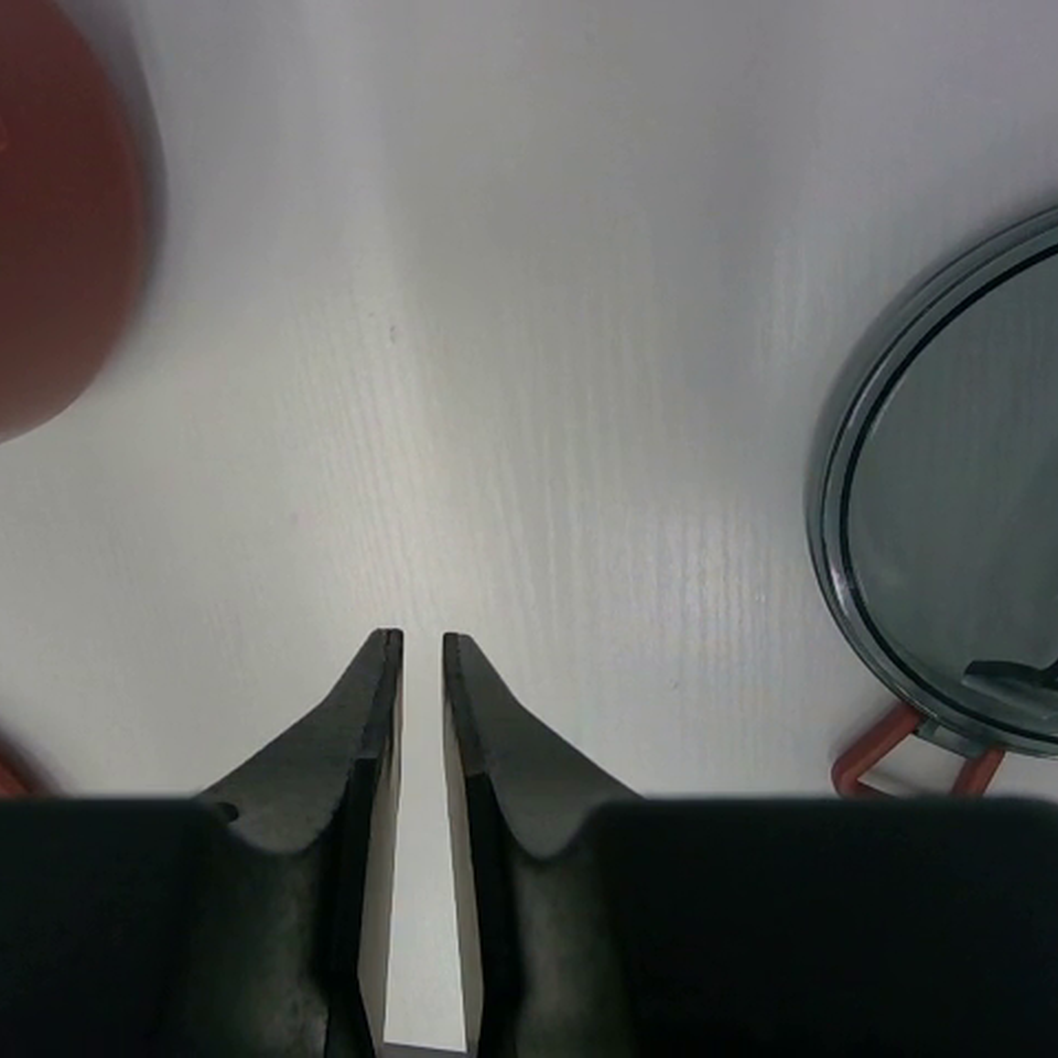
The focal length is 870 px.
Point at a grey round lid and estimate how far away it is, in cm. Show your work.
Location: (966, 512)
Opposite edges: (967, 254), (967, 735)
Size in the image = 735 - 254 = 481 px
Actual size ≈ 12.4 cm
Depth = focal length * actual size / size in the image = 870 * 12.4 / 481 = 22.4 cm
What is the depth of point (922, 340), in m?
0.20
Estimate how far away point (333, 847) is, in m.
0.06
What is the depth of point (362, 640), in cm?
28.3
